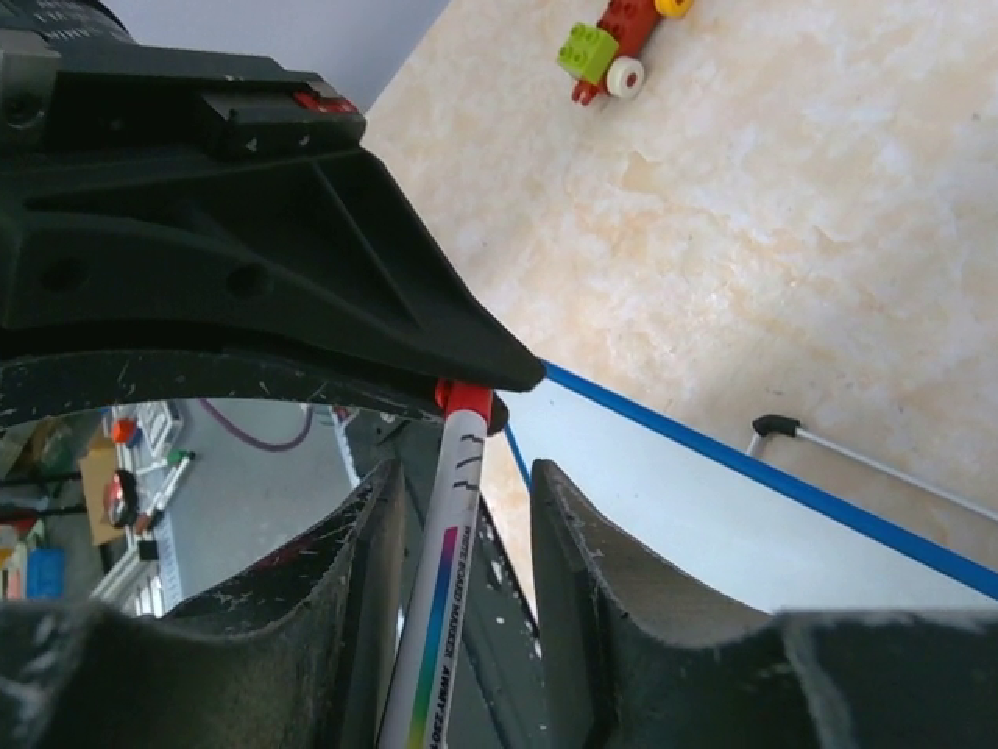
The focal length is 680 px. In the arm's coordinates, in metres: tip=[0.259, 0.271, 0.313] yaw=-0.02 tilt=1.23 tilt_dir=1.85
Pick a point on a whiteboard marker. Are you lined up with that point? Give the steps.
Whiteboard marker: at (443, 578)
Where the gripper would land if it went straight down: (470, 472)
Error right in the picture ≈ 0.007 m (measured parallel to the ground, though from here the point appears left of the landing spot)
Error up in the picture ≈ -0.023 m
Picture right, in the arm's axes = (cos(yaw), sin(yaw)) = (cos(-0.02), sin(-0.02)) = (1.000, -0.020)
Picture up, in the arm's axes = (-sin(yaw), cos(yaw)) = (0.020, 1.000)
Move = error right · picture right + error up · picture up = 0.007 · (1.000, -0.020) + (-0.023) · (0.020, 1.000) = (0.007, -0.023) m
Target = tip + move = (0.259, 0.271) + (0.007, -0.023) = (0.266, 0.248) m
Length of the move = √(0.007² + (-0.023)²) = 0.024 m
Lined up (within 0.02 m)? 0.024 ≥ 0.02, so no
